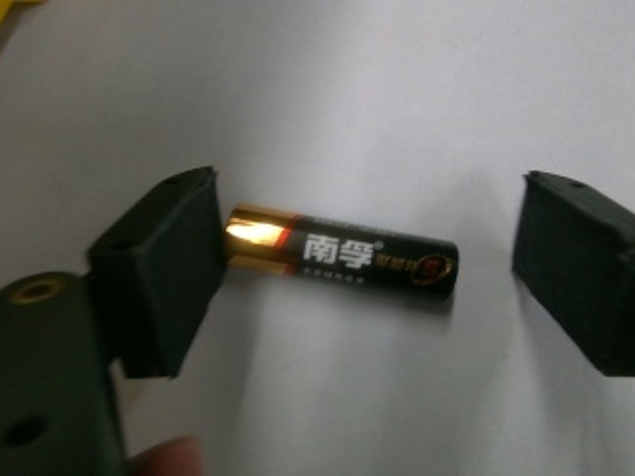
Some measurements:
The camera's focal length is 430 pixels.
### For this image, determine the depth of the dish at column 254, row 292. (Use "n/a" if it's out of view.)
n/a

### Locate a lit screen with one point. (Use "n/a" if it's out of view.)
n/a

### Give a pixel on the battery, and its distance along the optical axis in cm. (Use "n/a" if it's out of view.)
column 342, row 260, 9.0 centimeters

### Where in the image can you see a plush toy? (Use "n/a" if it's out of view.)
n/a

